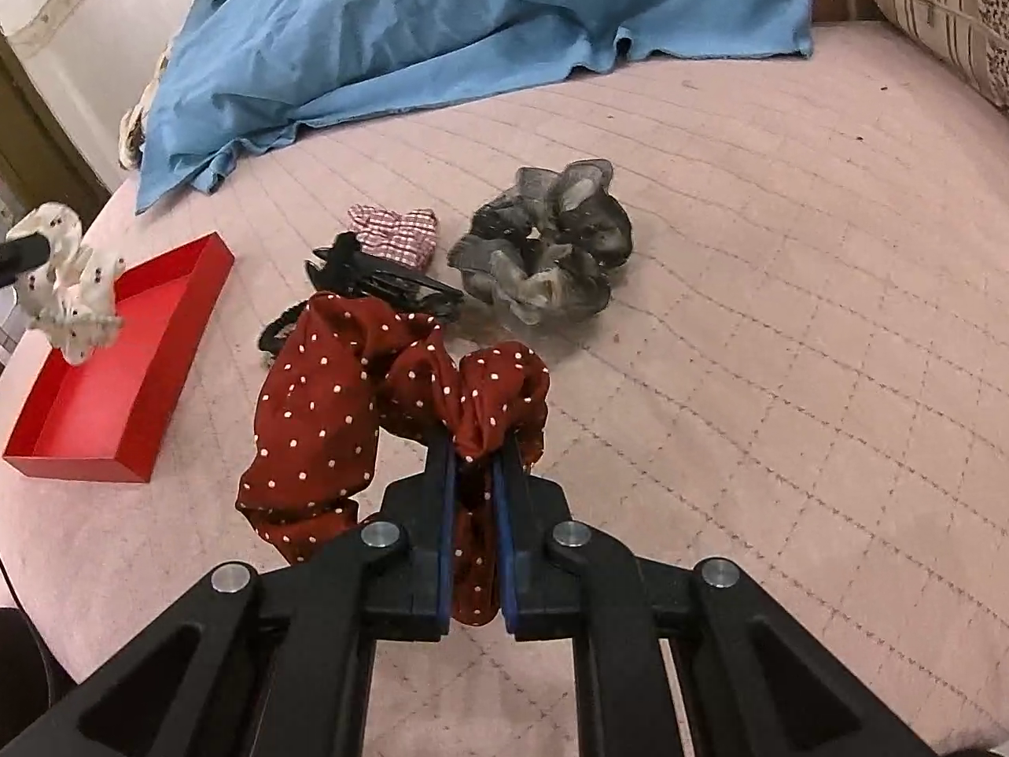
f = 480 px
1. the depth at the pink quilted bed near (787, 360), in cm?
18.9
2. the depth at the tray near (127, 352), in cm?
38.1
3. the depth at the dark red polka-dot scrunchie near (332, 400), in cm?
11.3
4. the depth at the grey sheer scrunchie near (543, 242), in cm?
24.3
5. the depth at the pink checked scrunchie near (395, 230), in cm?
31.3
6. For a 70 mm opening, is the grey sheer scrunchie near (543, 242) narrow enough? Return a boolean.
false
